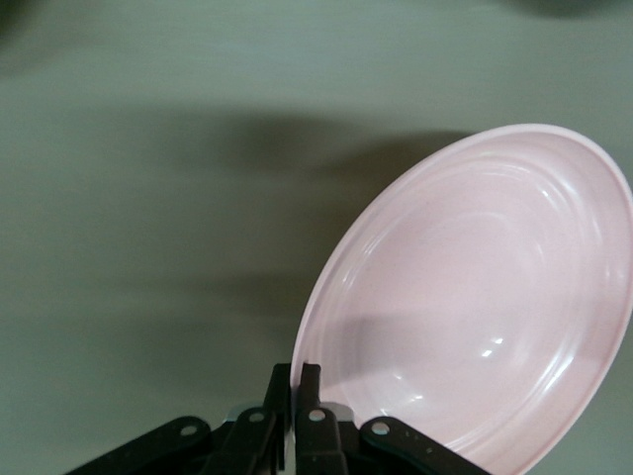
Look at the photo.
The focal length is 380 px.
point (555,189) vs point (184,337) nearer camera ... point (555,189)
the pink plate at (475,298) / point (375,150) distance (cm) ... 10.1
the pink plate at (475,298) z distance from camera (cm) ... 16.5
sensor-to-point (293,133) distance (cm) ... 21.4
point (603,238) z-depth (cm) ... 15.9
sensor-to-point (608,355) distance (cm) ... 17.8
